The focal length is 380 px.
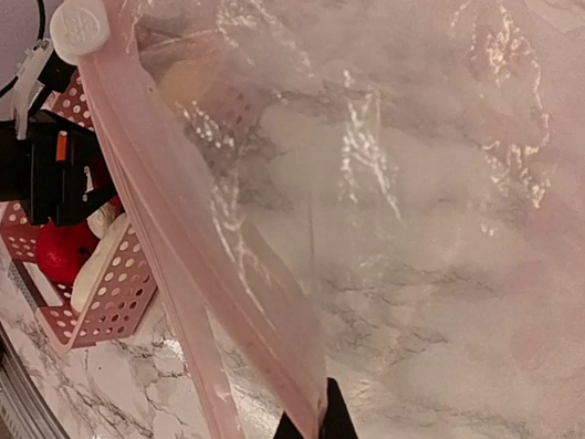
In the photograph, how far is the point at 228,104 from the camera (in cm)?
34.6

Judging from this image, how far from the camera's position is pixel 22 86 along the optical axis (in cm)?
21.3

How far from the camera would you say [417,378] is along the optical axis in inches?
9.73

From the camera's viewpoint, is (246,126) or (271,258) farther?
(246,126)

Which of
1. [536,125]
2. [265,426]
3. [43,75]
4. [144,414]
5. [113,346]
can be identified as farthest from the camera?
[113,346]

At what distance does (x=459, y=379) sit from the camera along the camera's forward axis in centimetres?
23.6

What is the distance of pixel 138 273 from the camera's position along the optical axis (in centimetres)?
31.0

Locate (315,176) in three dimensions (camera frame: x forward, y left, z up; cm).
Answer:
(30.6, -1.9, 3.5)

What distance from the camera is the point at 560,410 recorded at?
201 millimetres

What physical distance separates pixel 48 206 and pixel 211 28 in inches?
10.31

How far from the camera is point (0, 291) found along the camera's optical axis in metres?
0.476

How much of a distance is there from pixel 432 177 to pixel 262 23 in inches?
9.34

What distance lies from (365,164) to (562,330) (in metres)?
0.196

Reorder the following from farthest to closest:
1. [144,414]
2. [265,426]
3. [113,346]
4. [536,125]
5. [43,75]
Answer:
1. [113,346]
2. [144,414]
3. [265,426]
4. [536,125]
5. [43,75]

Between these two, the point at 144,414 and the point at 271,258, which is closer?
the point at 271,258

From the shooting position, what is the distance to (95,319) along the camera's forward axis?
287 millimetres

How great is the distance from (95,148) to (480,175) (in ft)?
0.906

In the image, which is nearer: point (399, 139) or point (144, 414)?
point (399, 139)

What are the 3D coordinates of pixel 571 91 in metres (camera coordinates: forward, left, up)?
(0.236, -0.222, 0.101)

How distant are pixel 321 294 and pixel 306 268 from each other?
24 millimetres

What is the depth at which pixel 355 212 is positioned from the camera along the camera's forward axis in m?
0.288

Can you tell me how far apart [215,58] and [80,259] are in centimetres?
24.4

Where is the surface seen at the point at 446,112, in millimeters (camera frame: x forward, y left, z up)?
(274, -120, 83)
